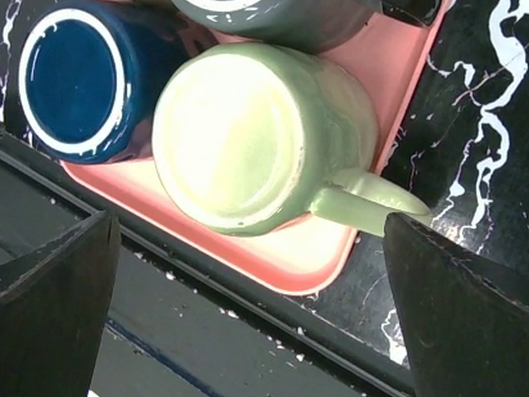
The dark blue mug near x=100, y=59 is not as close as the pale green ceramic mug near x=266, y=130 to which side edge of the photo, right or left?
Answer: Right.
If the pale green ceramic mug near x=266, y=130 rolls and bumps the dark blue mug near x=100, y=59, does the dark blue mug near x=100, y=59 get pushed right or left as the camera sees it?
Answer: Left.
